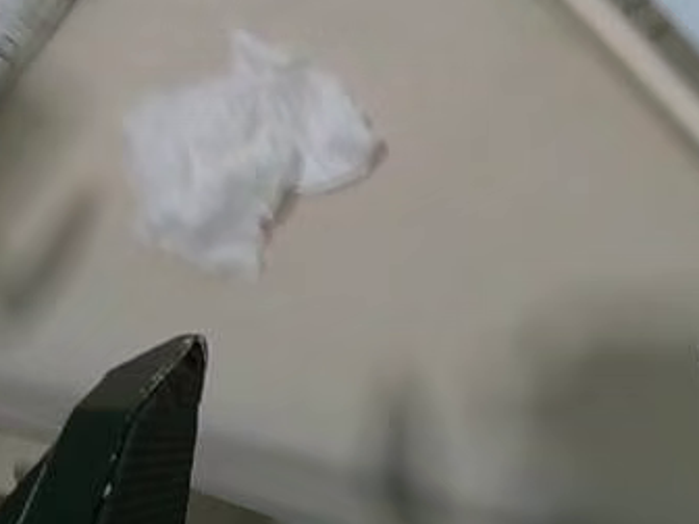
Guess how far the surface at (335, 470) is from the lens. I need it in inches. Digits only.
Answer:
10.1
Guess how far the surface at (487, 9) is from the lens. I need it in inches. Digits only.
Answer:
11.5
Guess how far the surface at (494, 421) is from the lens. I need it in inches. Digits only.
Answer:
9.7
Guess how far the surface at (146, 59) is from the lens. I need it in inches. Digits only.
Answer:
12.4
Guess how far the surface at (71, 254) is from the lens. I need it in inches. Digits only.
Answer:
11.5
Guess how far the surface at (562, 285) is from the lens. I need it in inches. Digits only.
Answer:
9.9
